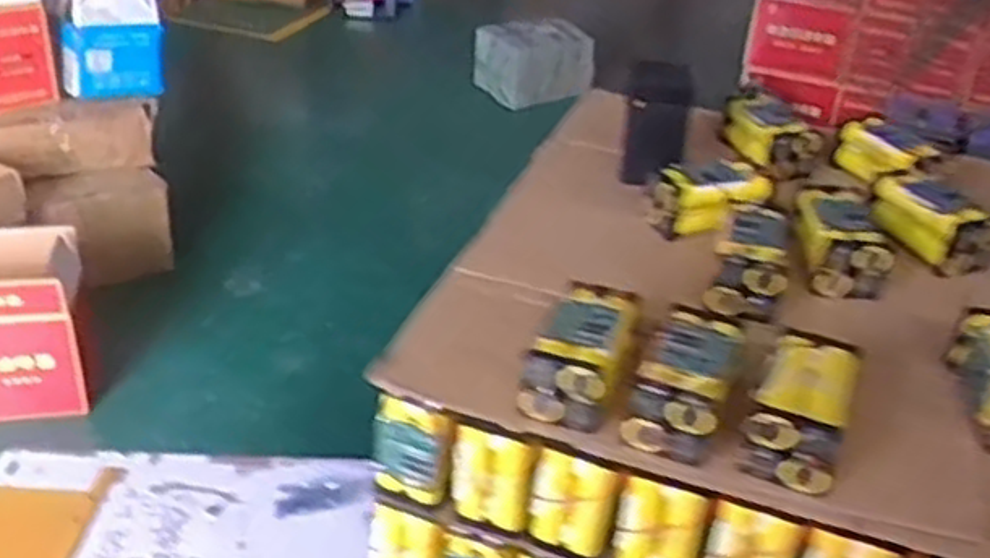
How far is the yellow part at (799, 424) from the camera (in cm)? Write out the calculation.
Edge pixels: (817, 335), (778, 485)
True size ≈ 13.9 cm
Size in the image = √((817 - 778)² + (485 - 335)²) = 155 px
Focal length ≈ 990 px
Distance = focal length · true size / size in the image = 990 · 13.9 / 155 = 88.8 cm
